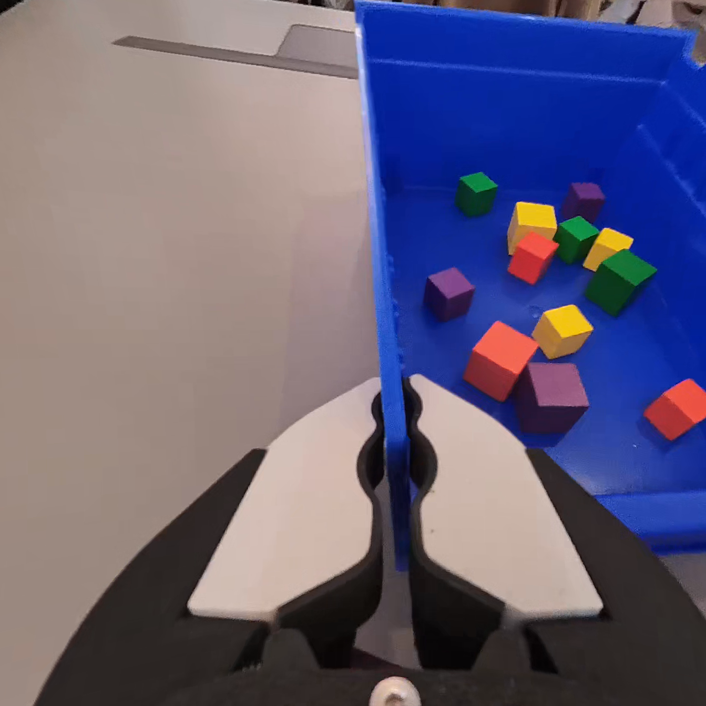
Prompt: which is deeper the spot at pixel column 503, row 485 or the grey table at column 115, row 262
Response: the grey table at column 115, row 262

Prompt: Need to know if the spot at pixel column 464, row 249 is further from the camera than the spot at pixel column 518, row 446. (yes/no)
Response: yes

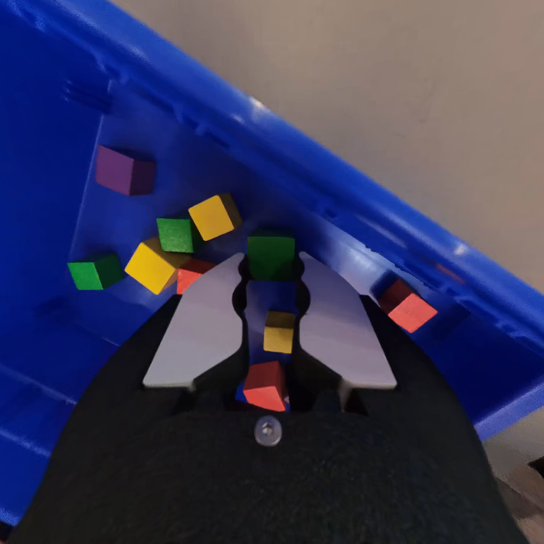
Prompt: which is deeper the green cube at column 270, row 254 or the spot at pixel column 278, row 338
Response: the spot at pixel column 278, row 338

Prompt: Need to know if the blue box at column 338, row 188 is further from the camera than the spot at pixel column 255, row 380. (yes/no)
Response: no

